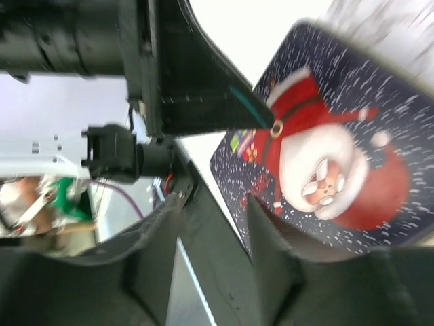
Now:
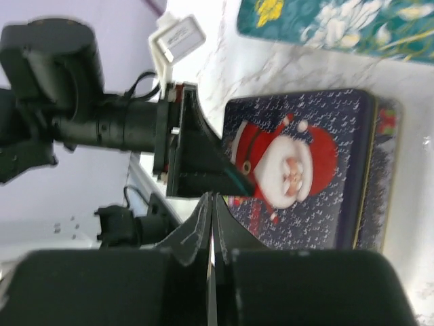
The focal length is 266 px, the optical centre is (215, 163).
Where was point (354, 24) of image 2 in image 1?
out of view
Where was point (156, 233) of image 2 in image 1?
[158, 166]
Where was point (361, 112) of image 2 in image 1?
out of view
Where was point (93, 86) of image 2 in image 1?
moved
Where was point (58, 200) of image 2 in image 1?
[50, 113]
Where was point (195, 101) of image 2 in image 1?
moved
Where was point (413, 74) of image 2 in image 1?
out of view
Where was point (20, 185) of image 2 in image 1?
[6, 87]
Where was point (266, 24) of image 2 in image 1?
out of view
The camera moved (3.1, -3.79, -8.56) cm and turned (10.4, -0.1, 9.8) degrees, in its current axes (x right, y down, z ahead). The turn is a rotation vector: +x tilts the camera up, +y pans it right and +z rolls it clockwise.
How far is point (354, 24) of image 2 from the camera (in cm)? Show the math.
Same point in image 1: out of view, so can't triangulate
Depth ~ 24.6 cm
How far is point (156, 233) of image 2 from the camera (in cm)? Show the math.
Same point in image 1: (158, 166)
Lens distortion: small
Without the rotation = (158, 166) rotated by (-10.4, 0.1, -9.8) degrees = (163, 225)
Shift in y = 225 - 233 = -8 px, too small to triangulate
Depth ~ 53.3 cm
